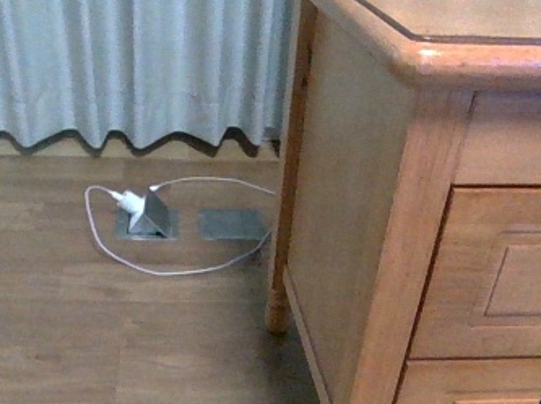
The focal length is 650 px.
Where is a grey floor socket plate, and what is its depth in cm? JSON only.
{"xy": [218, 223], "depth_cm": 124.3}
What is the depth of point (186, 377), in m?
0.888
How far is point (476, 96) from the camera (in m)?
0.374
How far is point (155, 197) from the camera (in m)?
1.269
